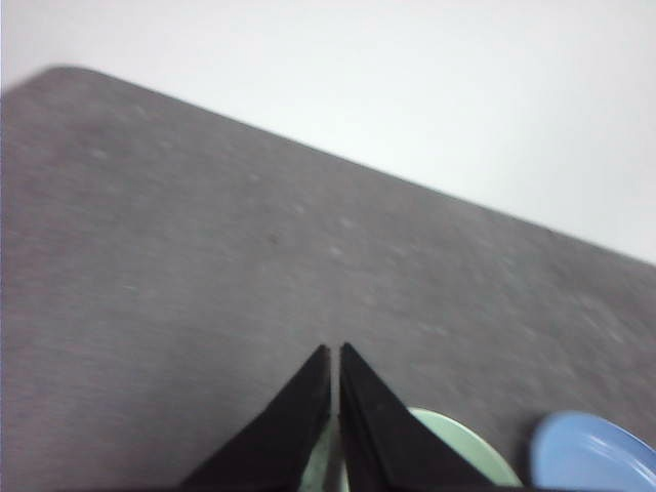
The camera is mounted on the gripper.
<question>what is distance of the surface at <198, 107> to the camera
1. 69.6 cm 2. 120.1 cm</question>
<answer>1.</answer>
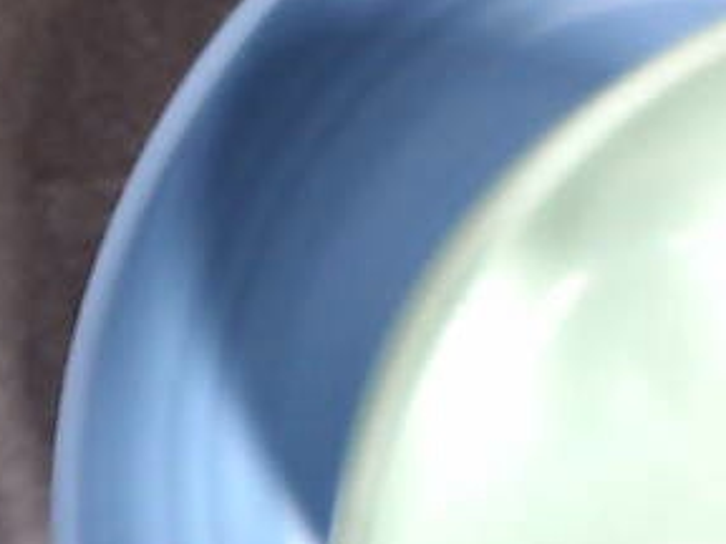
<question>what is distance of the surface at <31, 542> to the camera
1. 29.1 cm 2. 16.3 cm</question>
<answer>2.</answer>
